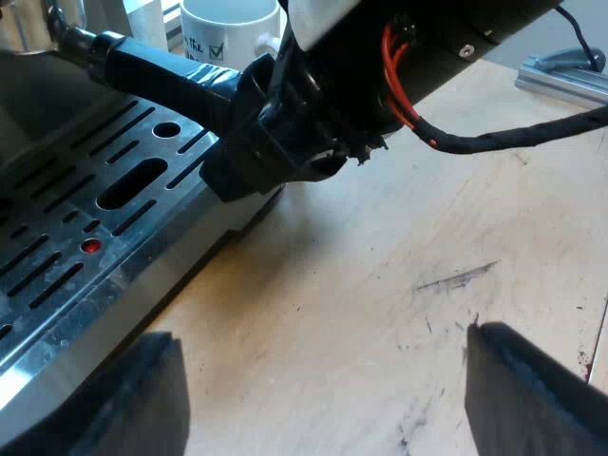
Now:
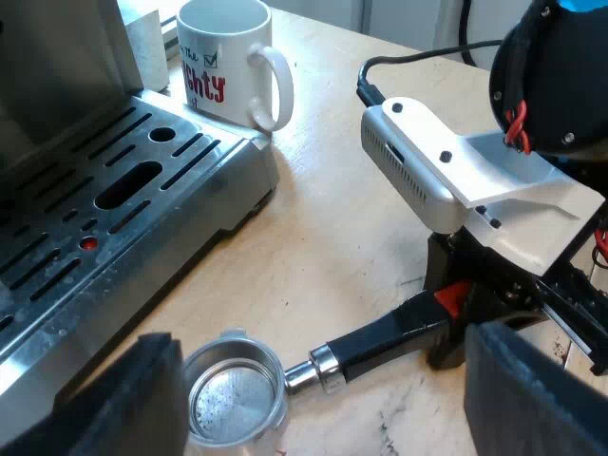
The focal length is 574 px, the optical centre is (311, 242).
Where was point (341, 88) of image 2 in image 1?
hidden
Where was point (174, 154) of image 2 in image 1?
[180, 151]
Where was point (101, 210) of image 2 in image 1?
[103, 210]
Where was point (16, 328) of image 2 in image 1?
[15, 338]
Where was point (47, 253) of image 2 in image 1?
[47, 256]
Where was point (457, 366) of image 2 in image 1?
hidden
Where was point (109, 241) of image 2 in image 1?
[113, 244]
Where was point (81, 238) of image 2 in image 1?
[83, 241]
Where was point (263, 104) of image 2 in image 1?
hidden
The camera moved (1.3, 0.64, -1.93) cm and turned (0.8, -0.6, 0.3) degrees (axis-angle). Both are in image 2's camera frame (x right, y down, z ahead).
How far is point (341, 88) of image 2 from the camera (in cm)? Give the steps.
Match in image 1: hidden, so can't triangulate
Depth by eye ≈ 59.7 cm
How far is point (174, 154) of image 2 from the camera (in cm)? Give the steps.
Match in image 1: (180, 151)
Lens distortion: small
With the camera's turn undone = (180, 151) rotated by (-0.8, 0.6, -0.3) degrees = (186, 160)
Parallax in x = 186 - 174 = 12 px
Pixels from centre = 186 - 311 = -125 px
Depth = (focal length * move right - pixels from centre * move ahead) / parallax = (574 * 1.3 - (-125) * (-1.93)) / 12 = (746.2 - 241.25) / 12 = 504.95 / 12 = 42.1 cm
